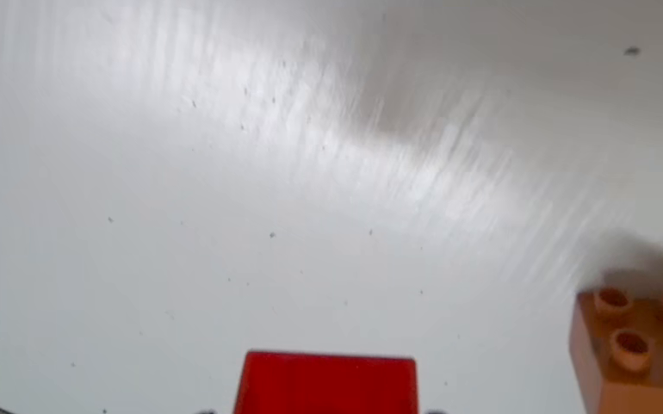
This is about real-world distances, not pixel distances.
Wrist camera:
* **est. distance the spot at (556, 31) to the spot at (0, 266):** 18.1 cm
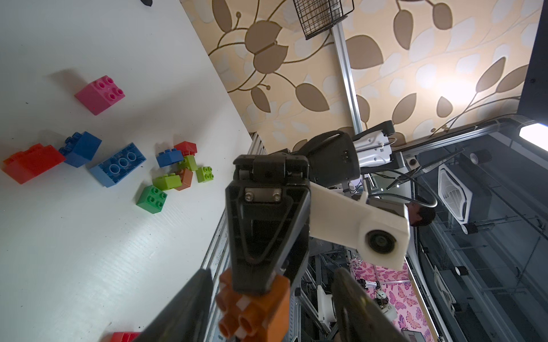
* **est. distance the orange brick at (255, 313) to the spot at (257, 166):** 9.4 cm
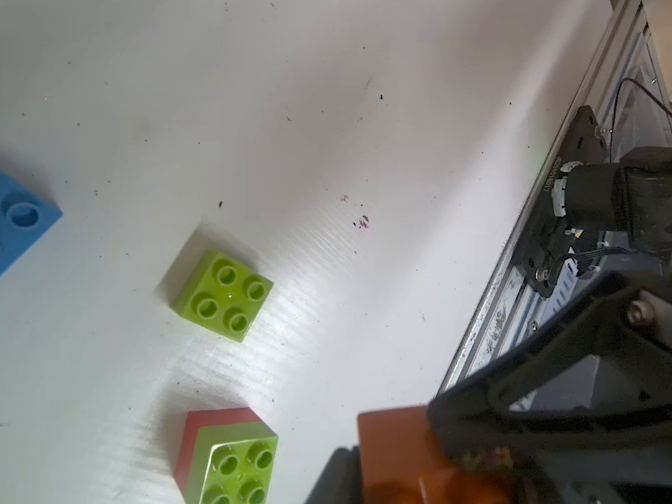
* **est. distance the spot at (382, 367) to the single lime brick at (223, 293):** 12.7 cm
